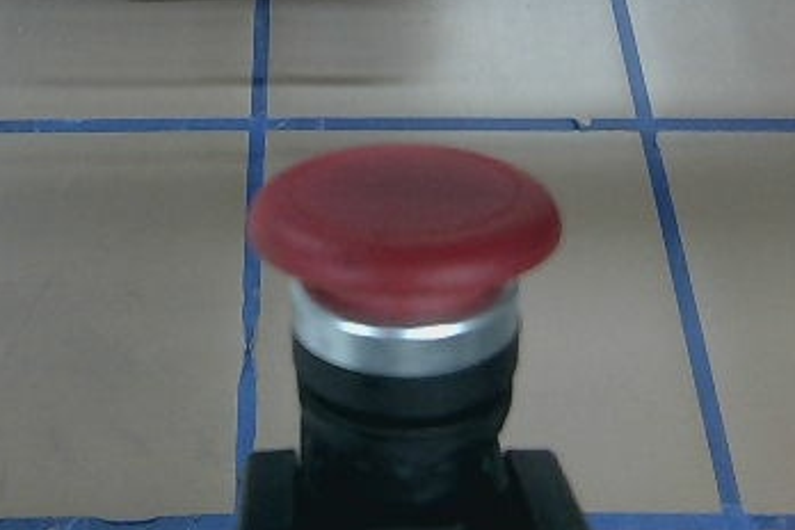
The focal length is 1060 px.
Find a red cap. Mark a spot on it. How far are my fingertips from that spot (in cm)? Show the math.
Where the fingertips would meet: pixel (399, 516), depth: about 16.0 cm
Red cap: pixel (405, 234), depth: about 12.2 cm
Forward = object depth - fingertip depth = 12.2 - 16.0 = -3.8 cm
Right of the fingertips: about -0.2 cm
Down from the fingertips: about -4.6 cm
Straight-line distance = sqrt(forward^2 + right^2 + down^2) = sqrt((-3.8)^2 + (-0.2)^2 + (-4.6)^2) = 6.0 cm
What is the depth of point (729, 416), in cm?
54.4
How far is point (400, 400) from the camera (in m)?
0.125
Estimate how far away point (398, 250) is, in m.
0.120
